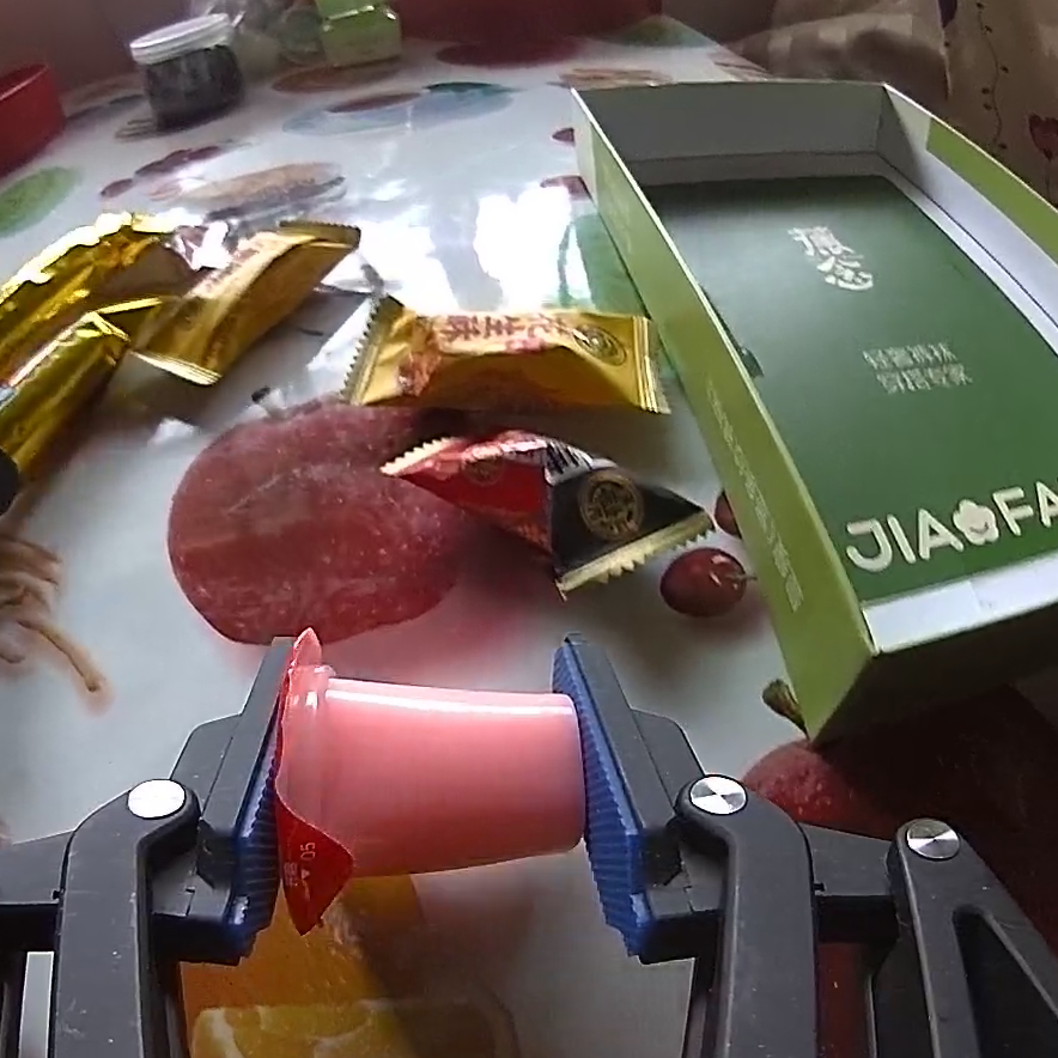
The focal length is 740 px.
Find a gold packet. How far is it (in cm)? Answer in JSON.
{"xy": [539, 360], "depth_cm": 17.6}
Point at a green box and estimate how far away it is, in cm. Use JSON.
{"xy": [978, 457], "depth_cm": 14.9}
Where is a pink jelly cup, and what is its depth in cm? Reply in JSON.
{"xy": [413, 777], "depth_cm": 9.0}
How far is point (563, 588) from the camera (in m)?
0.129
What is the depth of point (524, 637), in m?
0.144
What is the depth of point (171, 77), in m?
0.414
